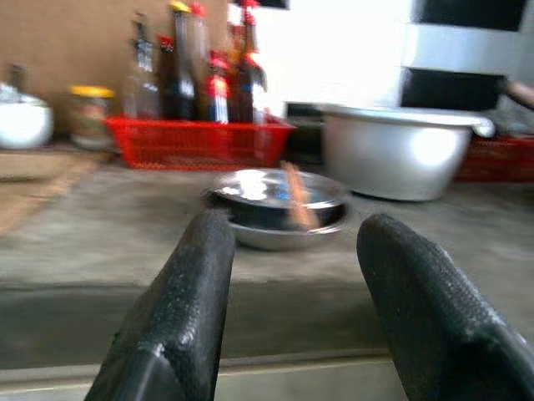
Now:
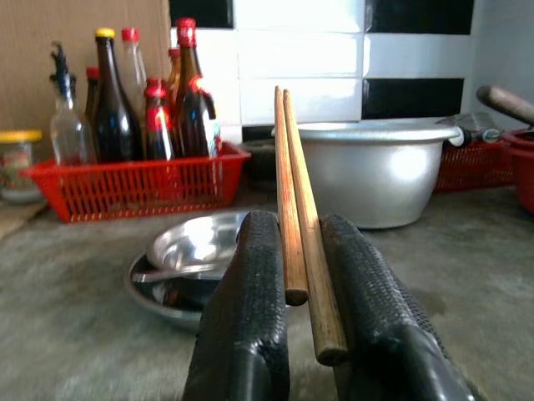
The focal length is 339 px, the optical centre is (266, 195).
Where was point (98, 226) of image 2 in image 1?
[160, 174]
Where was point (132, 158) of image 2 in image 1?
[191, 119]
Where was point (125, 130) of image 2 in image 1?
[189, 94]
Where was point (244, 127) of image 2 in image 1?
[289, 103]
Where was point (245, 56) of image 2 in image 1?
[297, 37]
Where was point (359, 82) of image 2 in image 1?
[402, 71]
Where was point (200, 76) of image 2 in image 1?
[257, 52]
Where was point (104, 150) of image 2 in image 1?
[169, 110]
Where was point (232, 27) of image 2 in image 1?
[288, 8]
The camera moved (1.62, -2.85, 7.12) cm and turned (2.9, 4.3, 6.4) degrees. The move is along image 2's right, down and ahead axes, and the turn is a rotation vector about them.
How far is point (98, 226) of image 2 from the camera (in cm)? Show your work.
In image 1: (160, 174)
Lens distortion: small
With the camera's turn undone = (160, 174) rotated by (-2.9, -4.3, -6.4) degrees = (131, 205)
Shift in x = 131 − 98 = 33 px
Pixels from centre = 131 − 266 = -135 px
Depth = (focal length × move right − pixels from centre × move ahead) ÷ shift = (339 × 1.62 − (-135) × 7.12) ÷ 33 = (549.18 − (-961.2)) ÷ 33 = 1510.38 ÷ 33 = 45.8 cm
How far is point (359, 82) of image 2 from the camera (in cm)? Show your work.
In image 1: (402, 71)
Lens distortion: small
With the camera's turn undone = (402, 71) rotated by (-2.9, -4.3, -6.4) degrees = (358, 81)
Shift in x = 358 − 359 = -1 px, too small to triangulate
Depth ≈ 76.4 cm
